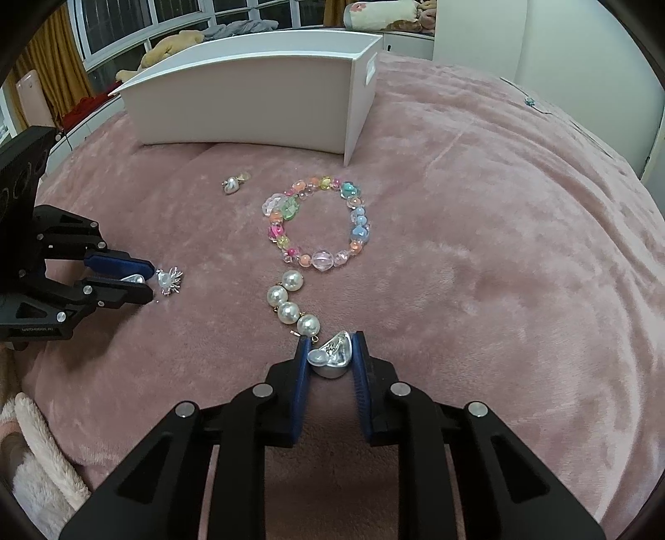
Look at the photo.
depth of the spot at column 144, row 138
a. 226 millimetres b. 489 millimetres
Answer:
a
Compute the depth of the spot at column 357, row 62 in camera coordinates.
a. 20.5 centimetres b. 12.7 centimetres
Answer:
b
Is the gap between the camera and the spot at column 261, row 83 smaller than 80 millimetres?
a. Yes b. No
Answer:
b
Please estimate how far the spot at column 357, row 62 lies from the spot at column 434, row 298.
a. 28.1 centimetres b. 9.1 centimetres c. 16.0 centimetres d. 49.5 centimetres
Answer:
c
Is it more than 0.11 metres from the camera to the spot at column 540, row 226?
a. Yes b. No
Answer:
a
